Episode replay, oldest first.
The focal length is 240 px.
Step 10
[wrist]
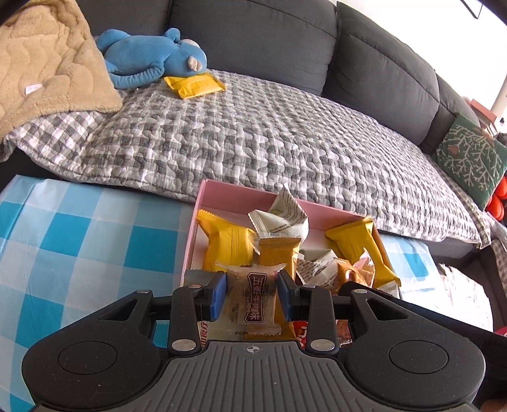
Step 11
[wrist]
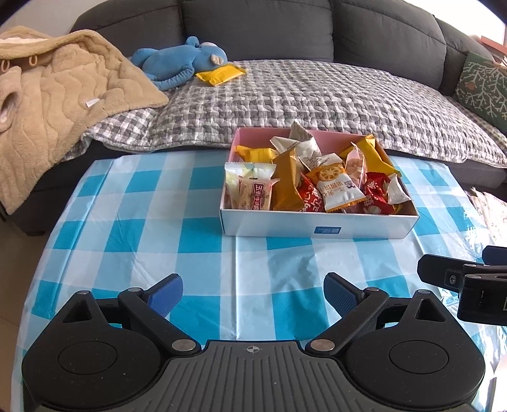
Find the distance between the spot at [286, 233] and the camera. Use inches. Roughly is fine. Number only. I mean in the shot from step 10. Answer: 10
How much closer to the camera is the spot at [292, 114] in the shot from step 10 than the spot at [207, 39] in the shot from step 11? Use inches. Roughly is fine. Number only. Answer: 7
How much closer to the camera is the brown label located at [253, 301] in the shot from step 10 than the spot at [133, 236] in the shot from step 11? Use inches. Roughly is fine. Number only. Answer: 6
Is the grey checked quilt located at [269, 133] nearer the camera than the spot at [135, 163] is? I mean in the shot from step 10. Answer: no
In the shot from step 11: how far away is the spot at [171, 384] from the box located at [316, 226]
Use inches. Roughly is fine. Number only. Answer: 10
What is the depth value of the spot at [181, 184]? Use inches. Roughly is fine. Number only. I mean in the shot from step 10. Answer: 12
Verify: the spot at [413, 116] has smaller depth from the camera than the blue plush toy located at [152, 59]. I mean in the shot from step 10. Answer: no
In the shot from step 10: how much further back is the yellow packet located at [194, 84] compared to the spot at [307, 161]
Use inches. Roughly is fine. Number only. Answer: 2
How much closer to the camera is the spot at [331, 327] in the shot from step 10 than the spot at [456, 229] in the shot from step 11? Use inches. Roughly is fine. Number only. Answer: 9
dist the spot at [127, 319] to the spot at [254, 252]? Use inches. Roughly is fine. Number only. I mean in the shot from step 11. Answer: 8
